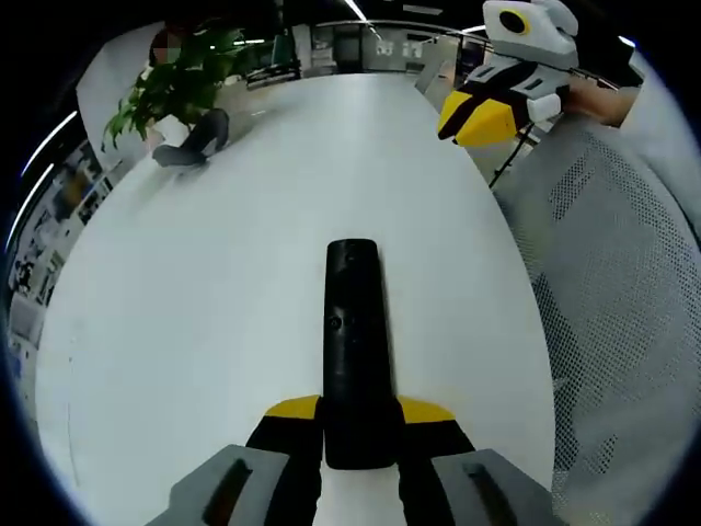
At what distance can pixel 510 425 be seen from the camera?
10.6cm

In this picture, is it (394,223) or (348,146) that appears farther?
(348,146)

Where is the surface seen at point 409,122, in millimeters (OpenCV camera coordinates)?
(86, -297, 352)

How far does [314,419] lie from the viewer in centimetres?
8.3

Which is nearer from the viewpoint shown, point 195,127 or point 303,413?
point 303,413

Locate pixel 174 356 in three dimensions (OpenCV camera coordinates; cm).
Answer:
(-15.2, 6.1, 13.3)

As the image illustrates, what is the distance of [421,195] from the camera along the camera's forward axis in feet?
0.724

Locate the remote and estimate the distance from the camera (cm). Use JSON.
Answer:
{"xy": [353, 329], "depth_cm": 11.9}

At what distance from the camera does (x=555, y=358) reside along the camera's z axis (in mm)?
132

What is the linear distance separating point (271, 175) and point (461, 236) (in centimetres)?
23.3

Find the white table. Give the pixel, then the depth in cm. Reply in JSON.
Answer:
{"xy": [197, 285], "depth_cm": 16.9}

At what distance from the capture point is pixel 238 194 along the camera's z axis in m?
0.237

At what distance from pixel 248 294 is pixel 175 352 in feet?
0.274

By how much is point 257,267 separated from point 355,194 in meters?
0.119

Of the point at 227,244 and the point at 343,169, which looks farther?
the point at 343,169

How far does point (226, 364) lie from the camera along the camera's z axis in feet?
0.438

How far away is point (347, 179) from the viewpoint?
0.239m

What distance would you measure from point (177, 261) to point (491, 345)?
0.963 feet

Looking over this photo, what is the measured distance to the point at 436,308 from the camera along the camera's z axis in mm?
154
